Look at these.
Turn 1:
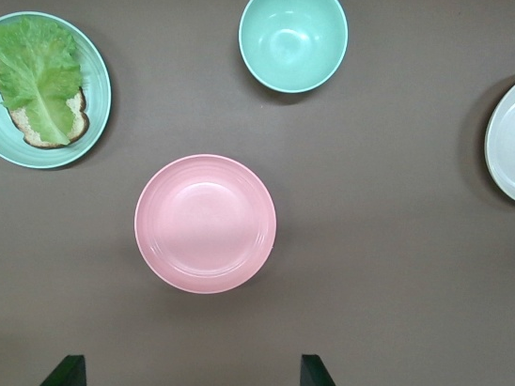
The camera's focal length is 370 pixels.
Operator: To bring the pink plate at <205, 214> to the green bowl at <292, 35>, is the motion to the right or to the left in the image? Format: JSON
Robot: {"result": "right"}
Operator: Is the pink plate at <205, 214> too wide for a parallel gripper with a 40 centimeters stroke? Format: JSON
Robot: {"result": false}
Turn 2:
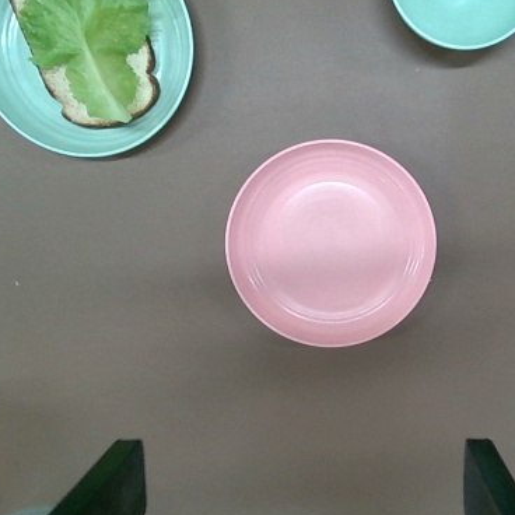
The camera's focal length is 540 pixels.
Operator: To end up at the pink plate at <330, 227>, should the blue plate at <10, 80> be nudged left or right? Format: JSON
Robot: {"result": "right"}
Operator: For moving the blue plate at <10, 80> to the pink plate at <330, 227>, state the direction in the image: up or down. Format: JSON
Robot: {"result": "down"}
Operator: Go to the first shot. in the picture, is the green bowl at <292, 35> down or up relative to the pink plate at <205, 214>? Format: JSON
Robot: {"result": "up"}
